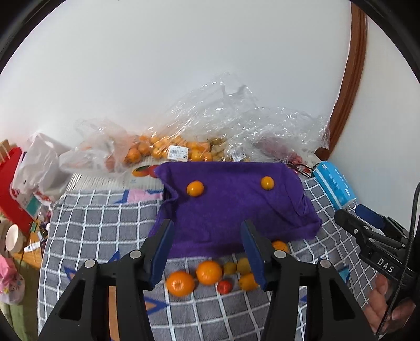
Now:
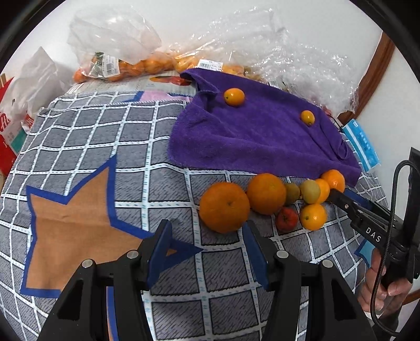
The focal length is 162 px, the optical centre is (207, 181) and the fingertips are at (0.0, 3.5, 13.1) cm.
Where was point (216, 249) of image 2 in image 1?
[178, 304]
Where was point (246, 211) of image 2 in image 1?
[190, 287]
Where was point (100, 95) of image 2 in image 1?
[98, 194]
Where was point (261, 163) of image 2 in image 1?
[207, 252]
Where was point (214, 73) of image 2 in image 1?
[180, 166]
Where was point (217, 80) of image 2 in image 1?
[182, 173]
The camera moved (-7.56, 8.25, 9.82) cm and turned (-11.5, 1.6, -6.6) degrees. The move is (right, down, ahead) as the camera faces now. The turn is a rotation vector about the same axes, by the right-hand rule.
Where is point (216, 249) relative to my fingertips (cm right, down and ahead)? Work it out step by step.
In image 1: (178, 304)
Lens distortion: too large to triangulate
Depth ≈ 12.2 cm
Right of the camera ≈ 0.7 cm
Down from the camera ≈ 5.4 cm
Offset = (right, down, depth) − fingertips = (0.7, 5.4, 12.2) − (0.0, 3.5, 13.1) = (0.7, 1.9, -0.9) cm
Would the fingertips close on that exact spot? maybe
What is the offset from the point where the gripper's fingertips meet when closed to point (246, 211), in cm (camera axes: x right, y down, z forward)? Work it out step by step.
In image 1: (190, 287)
Lens distortion: too large to triangulate
Depth ≈ 12.4 cm
Right of the camera = (x − centre x) × depth / focal length = (246 − 207) × 12.4 / 162 = 3.0 cm
Down from the camera = (y − centre y) × depth / focal length = (211 − 181) × 12.4 / 162 = 2.3 cm
Offset = (right, down, depth) − fingertips = (3.0, 2.3, 12.4) − (0.0, 3.5, 13.1) = (3.0, -1.2, -0.7) cm
Would the fingertips close on that exact spot? maybe
